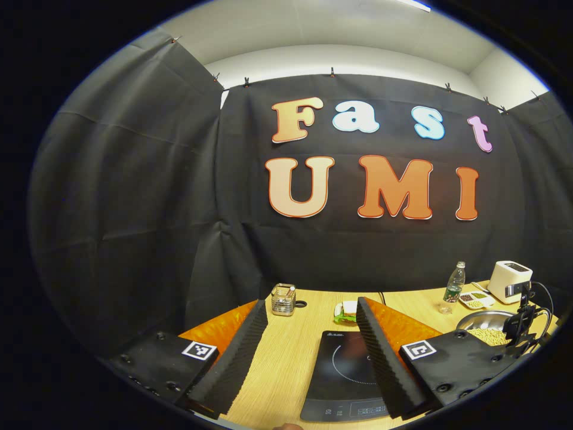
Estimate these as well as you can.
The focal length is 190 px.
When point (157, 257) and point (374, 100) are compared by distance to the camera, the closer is point (157, 257).
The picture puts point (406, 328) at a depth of 75 mm.
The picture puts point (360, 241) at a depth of 812 mm.
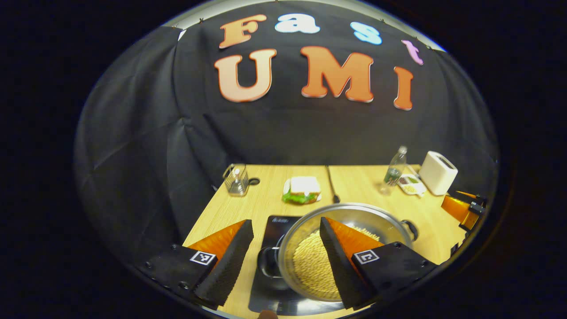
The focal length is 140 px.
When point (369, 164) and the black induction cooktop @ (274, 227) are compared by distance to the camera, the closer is the black induction cooktop @ (274, 227).
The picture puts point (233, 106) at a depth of 653 mm.
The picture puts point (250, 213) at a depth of 425 mm.
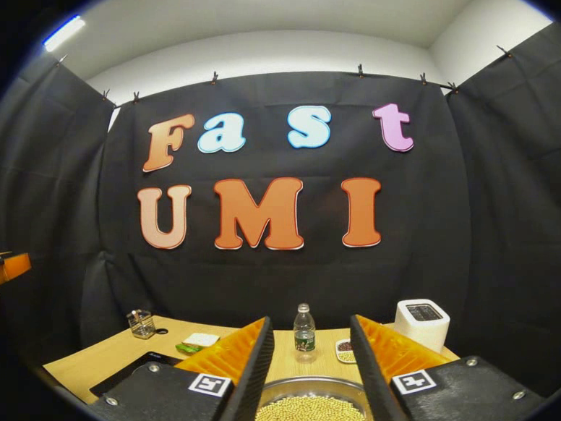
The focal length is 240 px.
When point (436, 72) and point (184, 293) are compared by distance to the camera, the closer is point (184, 293).
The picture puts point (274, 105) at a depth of 1017 mm.
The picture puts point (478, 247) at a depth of 782 mm.
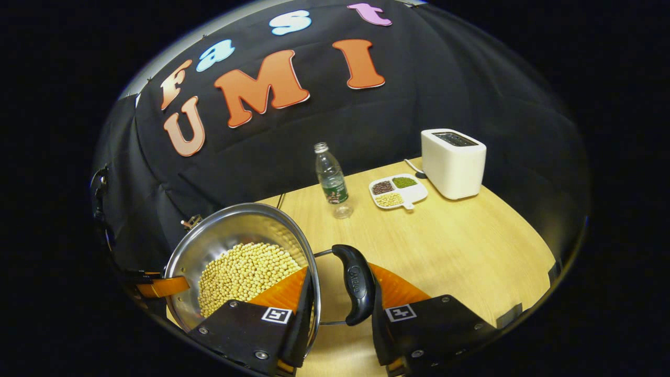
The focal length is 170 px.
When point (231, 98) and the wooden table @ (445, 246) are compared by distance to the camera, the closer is the wooden table @ (445, 246).
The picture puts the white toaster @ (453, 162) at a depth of 331 mm.
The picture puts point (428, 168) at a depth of 487 mm.
